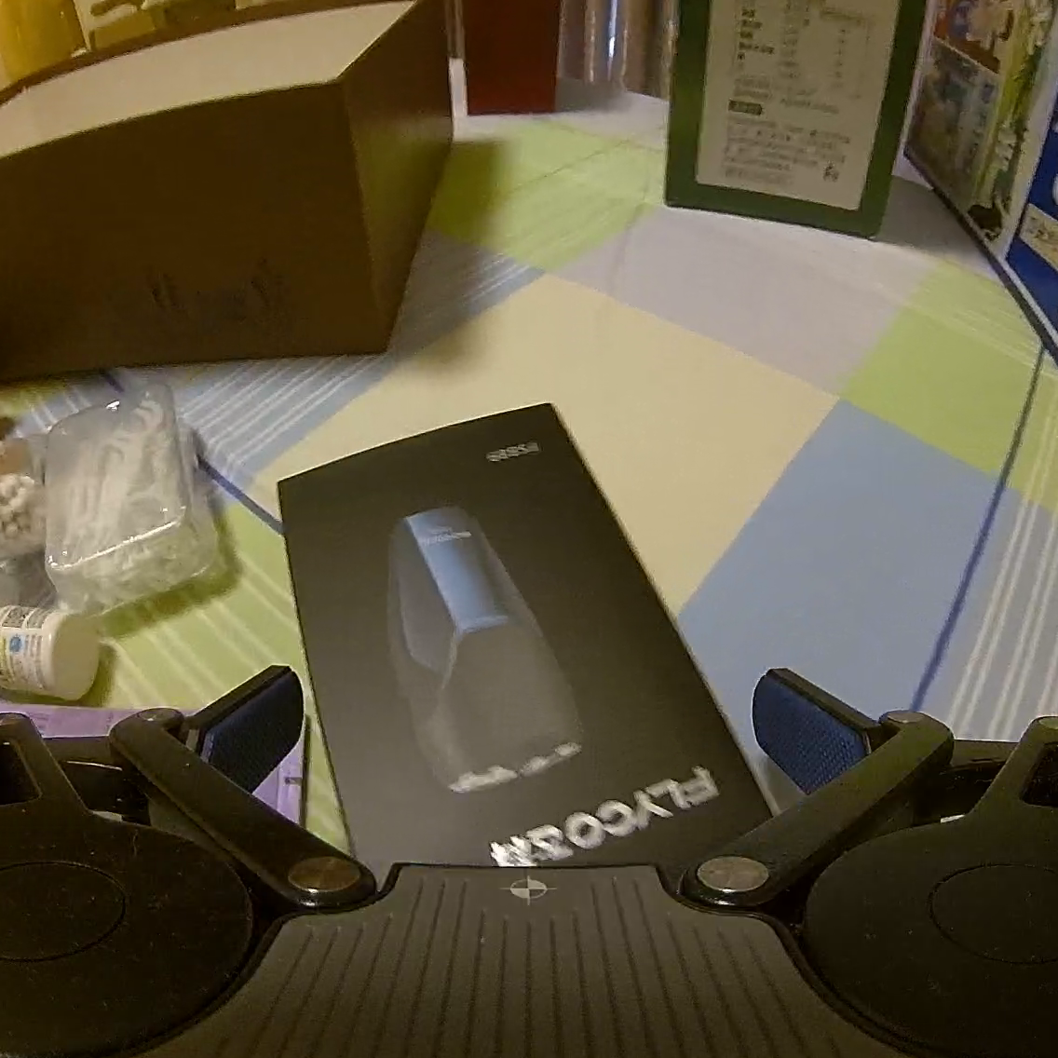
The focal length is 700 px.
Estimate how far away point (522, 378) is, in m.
0.269
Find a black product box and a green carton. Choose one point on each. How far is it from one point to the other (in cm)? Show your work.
Black product box: pixel (501, 645), depth ≈ 14.5 cm
Green carton: pixel (799, 49), depth ≈ 27.4 cm
Offset in the image plane ≈ 29.3 cm
Depth offset = 27.4 - 14.5 = 12.9 cm
Total distance = √(offset in the image plane² + depth offset²) = √(29.3² + 12.9²) = 32.0 cm
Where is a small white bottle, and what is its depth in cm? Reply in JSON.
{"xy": [31, 650], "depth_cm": 16.5}
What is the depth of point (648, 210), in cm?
36.1
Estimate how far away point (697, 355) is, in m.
0.277
